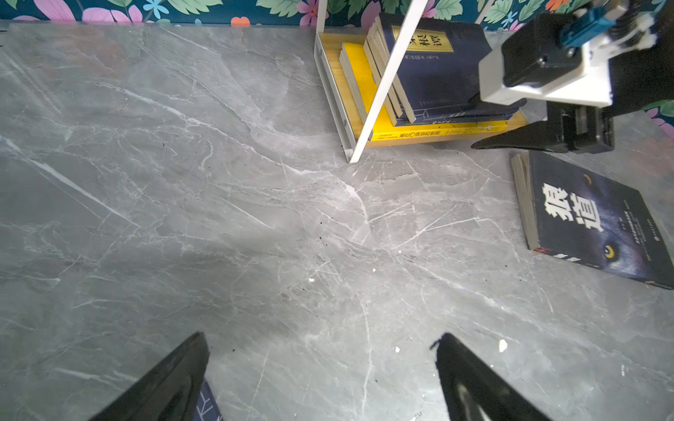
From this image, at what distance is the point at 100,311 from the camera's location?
0.198 meters

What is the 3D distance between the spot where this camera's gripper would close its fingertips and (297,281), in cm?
14.5

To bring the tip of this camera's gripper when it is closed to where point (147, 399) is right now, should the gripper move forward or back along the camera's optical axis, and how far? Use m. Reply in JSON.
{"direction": "back", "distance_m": 0.031}

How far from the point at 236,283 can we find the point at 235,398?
3.38 inches

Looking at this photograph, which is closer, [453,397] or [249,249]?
[453,397]

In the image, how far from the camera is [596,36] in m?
0.163

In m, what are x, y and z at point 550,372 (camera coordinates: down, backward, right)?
(0.157, -0.246, 0.236)

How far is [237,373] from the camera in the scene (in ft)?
0.647

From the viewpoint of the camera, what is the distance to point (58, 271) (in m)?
0.204

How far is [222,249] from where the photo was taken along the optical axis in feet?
0.774

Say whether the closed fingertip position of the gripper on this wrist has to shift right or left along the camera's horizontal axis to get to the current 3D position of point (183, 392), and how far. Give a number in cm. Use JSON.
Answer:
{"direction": "left", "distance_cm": 4.9}

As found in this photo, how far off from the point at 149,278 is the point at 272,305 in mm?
113

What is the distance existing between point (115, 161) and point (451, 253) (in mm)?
390

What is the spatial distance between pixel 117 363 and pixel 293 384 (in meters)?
0.141

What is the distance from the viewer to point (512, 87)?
174mm

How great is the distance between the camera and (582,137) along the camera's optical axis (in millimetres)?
202

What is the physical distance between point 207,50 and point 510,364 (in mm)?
533

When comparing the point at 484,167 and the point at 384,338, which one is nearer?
the point at 384,338

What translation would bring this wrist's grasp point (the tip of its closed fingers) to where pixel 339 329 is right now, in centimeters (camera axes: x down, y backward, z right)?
(5.5, -12.9, 1.3)

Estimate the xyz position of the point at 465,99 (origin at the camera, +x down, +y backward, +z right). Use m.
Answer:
(-0.124, -0.276, 0.163)

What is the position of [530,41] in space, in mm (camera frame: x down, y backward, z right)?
(-108, -159, 138)

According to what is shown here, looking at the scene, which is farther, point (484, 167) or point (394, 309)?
point (484, 167)

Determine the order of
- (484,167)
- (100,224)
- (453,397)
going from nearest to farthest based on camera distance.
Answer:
(453,397) < (100,224) < (484,167)

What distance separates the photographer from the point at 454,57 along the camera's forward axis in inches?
11.52

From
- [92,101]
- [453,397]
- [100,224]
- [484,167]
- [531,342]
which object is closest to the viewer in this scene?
[453,397]

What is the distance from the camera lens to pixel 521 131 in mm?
232

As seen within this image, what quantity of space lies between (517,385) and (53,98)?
58.3 cm
